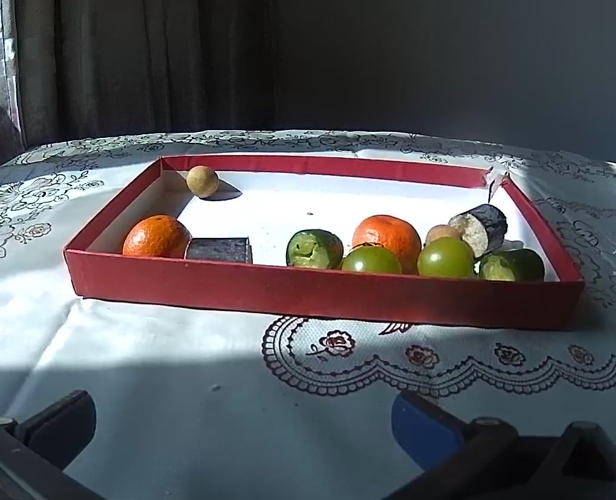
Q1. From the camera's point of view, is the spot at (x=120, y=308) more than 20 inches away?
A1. No.

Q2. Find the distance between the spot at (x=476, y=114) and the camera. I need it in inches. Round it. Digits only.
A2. 48

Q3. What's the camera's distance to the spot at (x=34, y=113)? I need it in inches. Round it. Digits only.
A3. 24

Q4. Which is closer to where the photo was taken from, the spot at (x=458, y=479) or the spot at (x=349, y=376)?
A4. spot at (x=458, y=479)

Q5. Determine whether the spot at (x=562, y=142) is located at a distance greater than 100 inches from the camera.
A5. No.

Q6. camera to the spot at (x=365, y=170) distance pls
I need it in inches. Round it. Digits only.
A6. 16

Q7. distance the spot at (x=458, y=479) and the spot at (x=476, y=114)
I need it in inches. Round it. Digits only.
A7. 52

